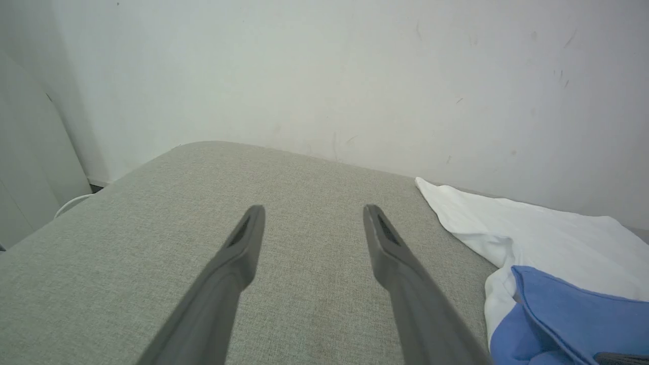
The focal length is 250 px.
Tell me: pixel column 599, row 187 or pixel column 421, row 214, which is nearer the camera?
pixel column 421, row 214
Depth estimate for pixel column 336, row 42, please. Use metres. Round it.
0.49
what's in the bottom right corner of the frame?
blue folded fabric
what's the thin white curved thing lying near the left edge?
It looks like a cable or cord.
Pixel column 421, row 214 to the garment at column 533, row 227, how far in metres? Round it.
0.16
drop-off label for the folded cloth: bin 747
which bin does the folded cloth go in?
bin 747
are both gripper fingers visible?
Yes, both fingers are in view.
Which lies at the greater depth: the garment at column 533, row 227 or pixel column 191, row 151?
pixel column 191, row 151
